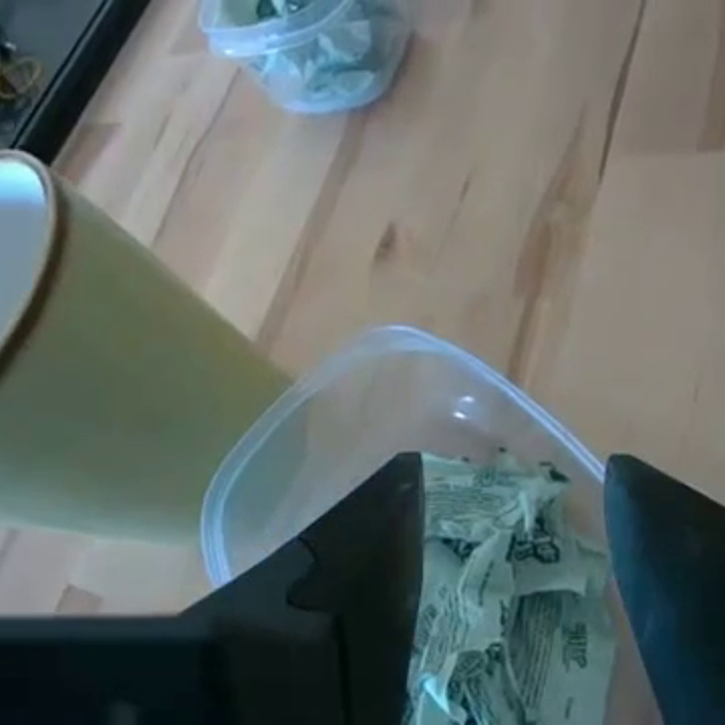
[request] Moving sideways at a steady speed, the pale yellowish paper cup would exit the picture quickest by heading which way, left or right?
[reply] left
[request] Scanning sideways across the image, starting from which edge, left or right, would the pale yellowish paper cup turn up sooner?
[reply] left
